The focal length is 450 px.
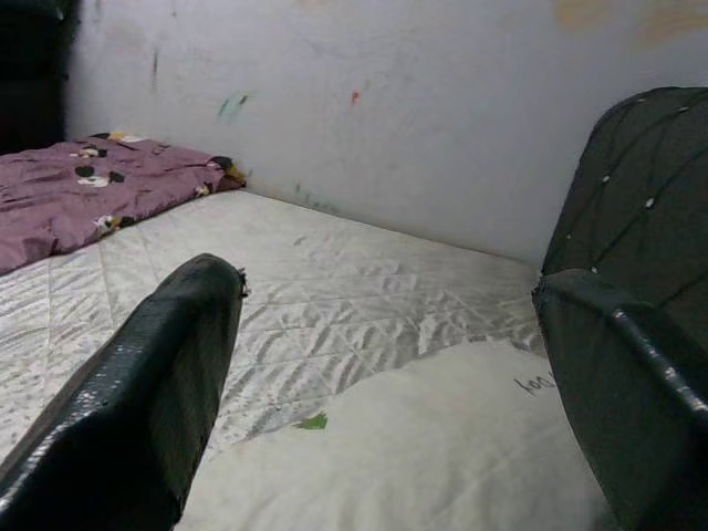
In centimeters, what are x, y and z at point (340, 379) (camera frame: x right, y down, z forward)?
(-2.2, 20.2, 74.4)

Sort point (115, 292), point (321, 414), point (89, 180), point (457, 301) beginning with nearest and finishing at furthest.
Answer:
point (321, 414)
point (115, 292)
point (457, 301)
point (89, 180)

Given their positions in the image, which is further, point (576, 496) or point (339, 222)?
point (339, 222)

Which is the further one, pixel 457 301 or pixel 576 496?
pixel 457 301

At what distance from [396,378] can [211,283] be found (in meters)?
0.486

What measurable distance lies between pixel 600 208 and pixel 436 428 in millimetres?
781

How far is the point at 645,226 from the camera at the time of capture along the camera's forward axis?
0.772 meters

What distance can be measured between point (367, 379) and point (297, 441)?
0.435ft

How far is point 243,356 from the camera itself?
754mm

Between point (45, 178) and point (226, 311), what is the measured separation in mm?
1478

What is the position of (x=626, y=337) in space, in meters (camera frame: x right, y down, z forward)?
(0.043, 0.013, 0.071)

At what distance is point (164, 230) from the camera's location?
1.159 m

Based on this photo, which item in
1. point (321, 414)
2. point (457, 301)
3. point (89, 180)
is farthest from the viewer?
point (89, 180)

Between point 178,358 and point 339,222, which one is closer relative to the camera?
point 178,358

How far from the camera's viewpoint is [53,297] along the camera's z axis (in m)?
0.814

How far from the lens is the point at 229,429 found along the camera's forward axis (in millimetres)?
608

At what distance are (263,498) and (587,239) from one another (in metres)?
0.919

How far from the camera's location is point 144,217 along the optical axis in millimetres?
1200

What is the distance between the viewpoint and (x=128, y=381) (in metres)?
0.058

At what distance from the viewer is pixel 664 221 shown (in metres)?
0.716

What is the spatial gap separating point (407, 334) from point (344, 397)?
1.345 feet

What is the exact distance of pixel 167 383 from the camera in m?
0.063

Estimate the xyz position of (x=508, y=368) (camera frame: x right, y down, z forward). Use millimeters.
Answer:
(201, 144, 582)
